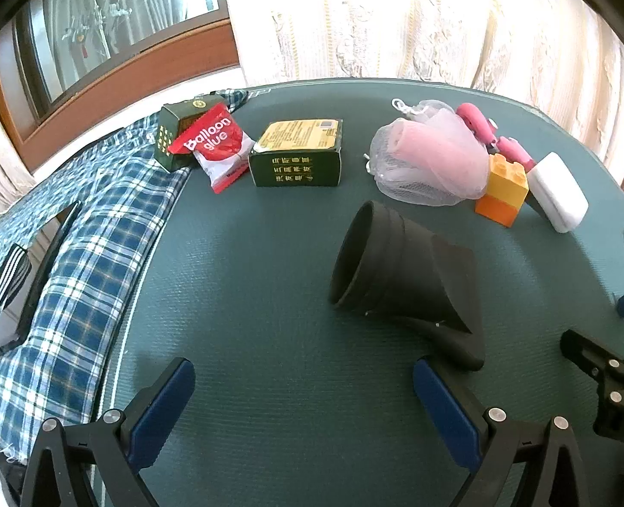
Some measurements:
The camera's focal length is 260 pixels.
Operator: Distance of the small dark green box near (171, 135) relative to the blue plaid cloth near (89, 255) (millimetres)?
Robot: about 124mm
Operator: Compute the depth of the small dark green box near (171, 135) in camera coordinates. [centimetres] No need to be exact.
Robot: about 20cm
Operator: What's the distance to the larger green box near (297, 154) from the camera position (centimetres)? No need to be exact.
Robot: about 18cm
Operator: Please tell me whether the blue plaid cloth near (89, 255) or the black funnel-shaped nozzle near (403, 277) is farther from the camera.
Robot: the blue plaid cloth
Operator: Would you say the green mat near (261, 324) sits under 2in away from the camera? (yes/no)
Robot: no
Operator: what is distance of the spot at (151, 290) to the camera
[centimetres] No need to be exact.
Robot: about 16cm
